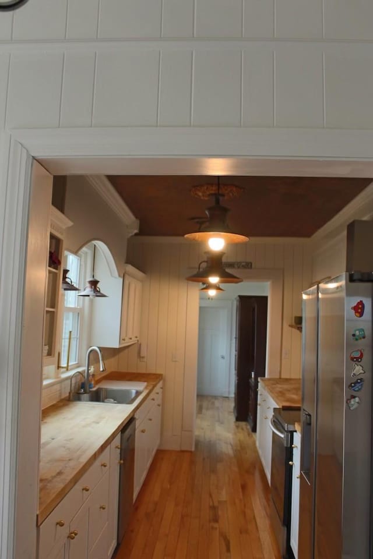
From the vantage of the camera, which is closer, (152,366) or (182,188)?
(182,188)

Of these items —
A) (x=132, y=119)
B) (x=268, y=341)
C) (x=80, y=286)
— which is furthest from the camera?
(x=268, y=341)

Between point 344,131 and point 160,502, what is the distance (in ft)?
12.1

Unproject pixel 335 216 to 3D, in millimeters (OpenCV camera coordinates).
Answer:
(1493, -626, 4242)

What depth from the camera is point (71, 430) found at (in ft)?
8.50

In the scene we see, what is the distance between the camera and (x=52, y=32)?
122 cm

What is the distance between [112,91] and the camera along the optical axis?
118 cm

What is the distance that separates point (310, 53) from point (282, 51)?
0.08m

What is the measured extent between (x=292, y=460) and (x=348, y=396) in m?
1.38

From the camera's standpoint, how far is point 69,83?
1.20m

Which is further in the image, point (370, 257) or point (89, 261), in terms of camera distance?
point (89, 261)

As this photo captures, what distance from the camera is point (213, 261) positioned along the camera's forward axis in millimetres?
3475

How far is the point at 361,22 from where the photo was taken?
1176 mm

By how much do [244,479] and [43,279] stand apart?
3922mm

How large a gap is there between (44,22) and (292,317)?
15.5ft

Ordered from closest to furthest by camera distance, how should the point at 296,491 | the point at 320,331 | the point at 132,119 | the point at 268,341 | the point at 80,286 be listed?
the point at 132,119
the point at 320,331
the point at 296,491
the point at 80,286
the point at 268,341

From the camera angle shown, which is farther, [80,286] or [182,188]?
[80,286]

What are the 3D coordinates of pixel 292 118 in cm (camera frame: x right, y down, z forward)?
(29, -43, 115)

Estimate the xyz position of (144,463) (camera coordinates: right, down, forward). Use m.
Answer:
(-0.40, 1.75, 4.04)

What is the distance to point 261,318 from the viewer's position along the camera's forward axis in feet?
21.1

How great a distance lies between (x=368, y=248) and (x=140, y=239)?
12.5 feet

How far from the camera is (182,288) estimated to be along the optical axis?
18.2 ft

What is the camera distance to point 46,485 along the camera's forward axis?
1.74 meters
